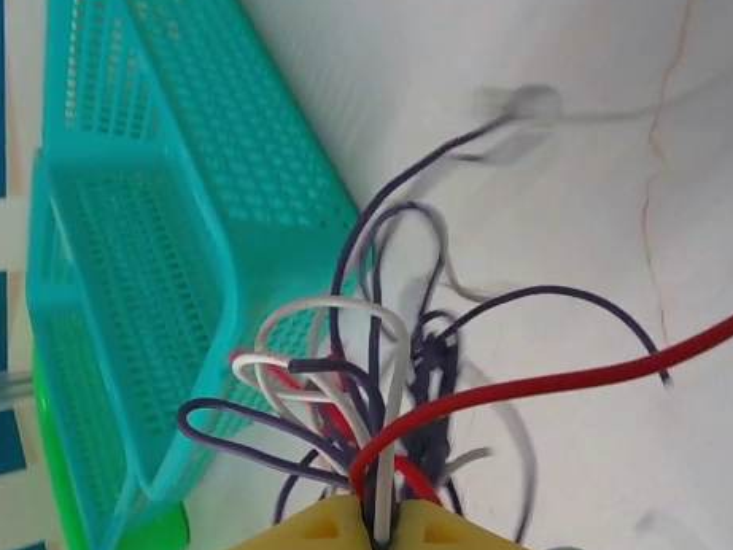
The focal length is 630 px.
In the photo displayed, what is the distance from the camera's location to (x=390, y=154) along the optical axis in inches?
13.02

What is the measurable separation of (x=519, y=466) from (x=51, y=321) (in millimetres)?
649

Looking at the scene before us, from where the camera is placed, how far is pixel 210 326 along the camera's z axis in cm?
50.9

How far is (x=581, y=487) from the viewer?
252 mm

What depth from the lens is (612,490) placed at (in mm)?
240

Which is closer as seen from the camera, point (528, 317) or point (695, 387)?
point (695, 387)

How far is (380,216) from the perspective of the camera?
338mm

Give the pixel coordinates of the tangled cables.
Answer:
[398, 390]

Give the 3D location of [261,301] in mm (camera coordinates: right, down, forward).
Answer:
(-46, 12, 275)

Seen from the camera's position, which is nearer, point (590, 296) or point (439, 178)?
point (590, 296)

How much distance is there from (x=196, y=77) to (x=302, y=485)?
293 mm

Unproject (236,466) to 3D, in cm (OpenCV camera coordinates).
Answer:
(-12.0, 17.6, 56.7)

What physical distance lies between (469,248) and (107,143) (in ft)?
1.34

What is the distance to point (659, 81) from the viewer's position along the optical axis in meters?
0.21

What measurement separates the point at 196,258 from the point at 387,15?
0.970ft

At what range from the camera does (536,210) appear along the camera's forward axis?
25.7cm

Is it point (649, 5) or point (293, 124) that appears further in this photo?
point (293, 124)

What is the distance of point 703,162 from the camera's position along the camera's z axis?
200mm
